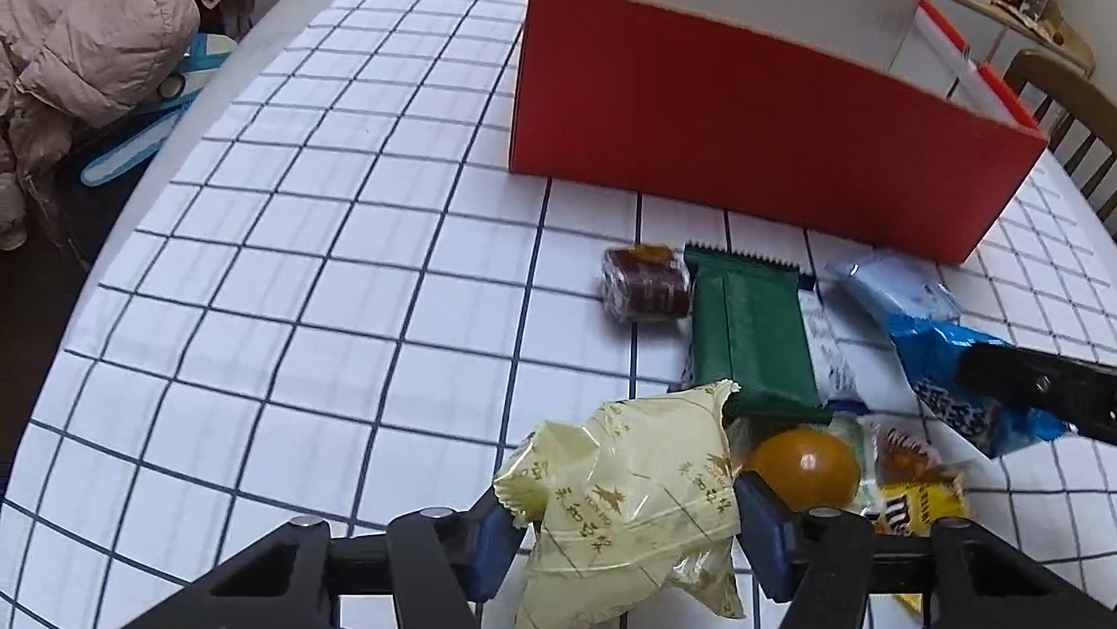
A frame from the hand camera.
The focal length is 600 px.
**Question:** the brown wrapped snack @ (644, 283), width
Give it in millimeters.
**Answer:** ~34 millimeters

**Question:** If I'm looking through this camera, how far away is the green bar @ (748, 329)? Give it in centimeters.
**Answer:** ~22.7 centimeters

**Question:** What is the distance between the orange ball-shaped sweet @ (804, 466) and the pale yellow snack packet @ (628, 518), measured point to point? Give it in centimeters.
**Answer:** ~8.9 centimeters

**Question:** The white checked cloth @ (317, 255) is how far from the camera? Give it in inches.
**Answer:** ~9.4 inches

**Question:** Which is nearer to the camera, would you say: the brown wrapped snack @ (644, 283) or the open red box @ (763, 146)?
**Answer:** The brown wrapped snack

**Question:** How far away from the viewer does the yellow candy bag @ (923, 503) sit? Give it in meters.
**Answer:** ~0.199 meters

